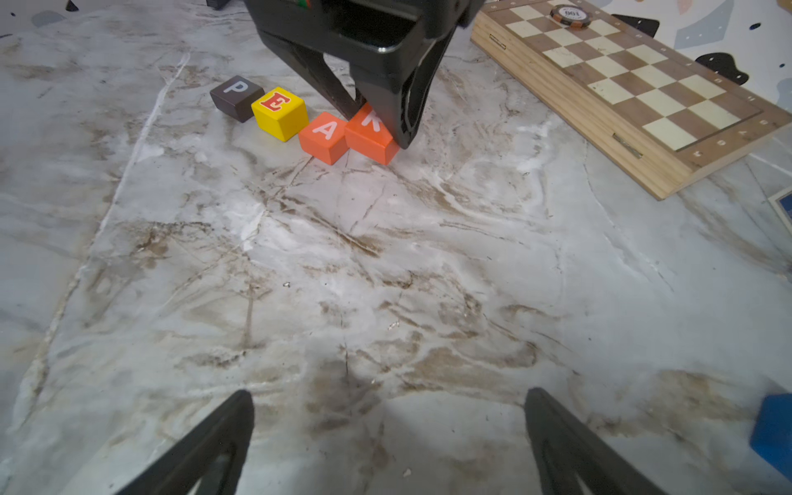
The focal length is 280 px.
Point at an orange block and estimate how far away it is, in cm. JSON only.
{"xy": [369, 140], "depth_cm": 16.3}
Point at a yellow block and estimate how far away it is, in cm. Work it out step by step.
Location: (279, 109)
Edge pixels: (261, 128), (301, 99)
Size in the image = sqrt((301 - 261)^2 + (128 - 99)^2) = 49 px
True size: about 3.9 cm
Depth = focal length * true size / size in the image = 280 * 3.9 / 49 = 22.3 cm
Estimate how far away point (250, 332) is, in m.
0.14
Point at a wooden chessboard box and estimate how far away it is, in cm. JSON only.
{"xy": [672, 121], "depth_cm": 19.9}
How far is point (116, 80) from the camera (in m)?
0.25
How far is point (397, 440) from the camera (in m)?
0.12
